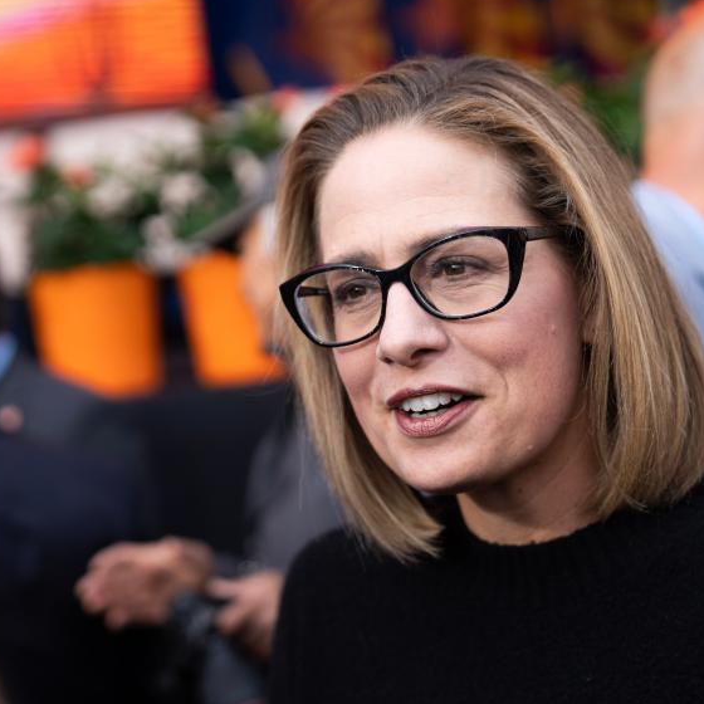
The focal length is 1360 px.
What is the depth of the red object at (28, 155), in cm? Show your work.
Endpoints: (27, 134), (27, 172)
True size ≈ 12.0 cm
Size in pixels = 172 - 134 = 38 px
Depth = focal length · true size / size in pixels = 1360 · 12.0 / 38 = 429.5 cm
